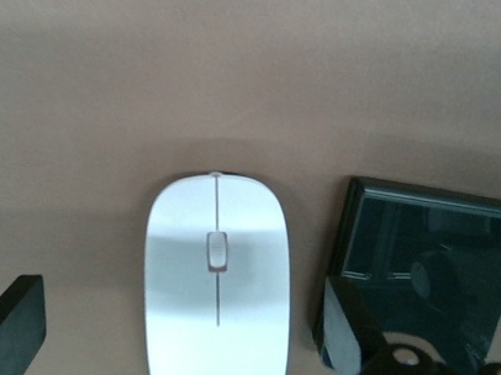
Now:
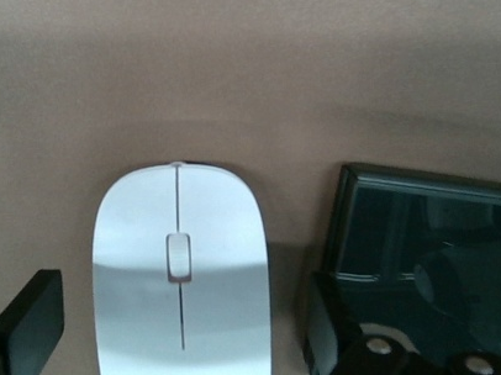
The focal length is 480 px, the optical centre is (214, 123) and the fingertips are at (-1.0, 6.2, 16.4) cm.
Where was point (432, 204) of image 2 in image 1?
[426, 213]
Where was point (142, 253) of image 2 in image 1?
[188, 247]
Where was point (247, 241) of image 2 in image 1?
[273, 240]
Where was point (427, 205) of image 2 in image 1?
[420, 214]
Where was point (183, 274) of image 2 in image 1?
[220, 265]
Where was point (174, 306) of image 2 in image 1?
[212, 291]
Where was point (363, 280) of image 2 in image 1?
[361, 278]
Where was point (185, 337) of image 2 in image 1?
[220, 315]
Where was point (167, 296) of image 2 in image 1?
[207, 283]
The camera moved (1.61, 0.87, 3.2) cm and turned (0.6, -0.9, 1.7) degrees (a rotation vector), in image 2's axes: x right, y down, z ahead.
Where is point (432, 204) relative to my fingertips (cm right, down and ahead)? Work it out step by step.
In image 1: (426, 213)
Lens distortion: small
Without the rotation = (426, 213) rotated by (-0.6, 0.9, -1.7) degrees = (438, 212)
Parallax in y = 212 − 204 = 8 px, too small to triangulate
Depth by eye ≈ 15.6 cm
Right of the camera = (x − centre x) × depth / focal length = (432 − 214) × 15.6 / 480 = 7.1 cm
Down from the camera = (y − centre y) × depth / focal length = (204 − 123) × 15.6 / 480 = 2.6 cm
From the fingertips = (right, down, depth) − fingertips = (7.1, 2.6, 15.6) − (-1.0, 6.2, 16.4) = (8.1, -3.6, -0.8) cm
Is that point where the fingertips would close? no
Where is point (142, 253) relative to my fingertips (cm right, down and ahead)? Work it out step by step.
In image 1: (188, 247)
Lens distortion: small
Without the rotation = (188, 247) rotated by (-0.6, 0.9, -1.7) degrees = (199, 253)
Parallax in x = 199 − 142 = 57 px
Pixels from centre = 199 − 214 = -15 px
Depth = (focal length × move right − pixels from centre × move ahead) / parallax = (480 × 1.61 − (-15) × 3.2) / 57 = (772.8 − (-48)) / 57 = 820.8 / 57 = 14.4 cm
Right of the camera = (x − centre x) × depth / focal length = (142 − 214) × 14.4 / 480 = -2.2 cm
Down from the camera = (y − centre y) × depth / focal length = (253 − 123) × 14.4 / 480 = 3.9 cm
From the fingertips = (right, down, depth) − fingertips = (-2.2, 3.9, 14.4) − (-1.0, 6.2, 16.4) = (-1.2, -2.3, -2.0) cm
Is that point where the fingertips would close? no
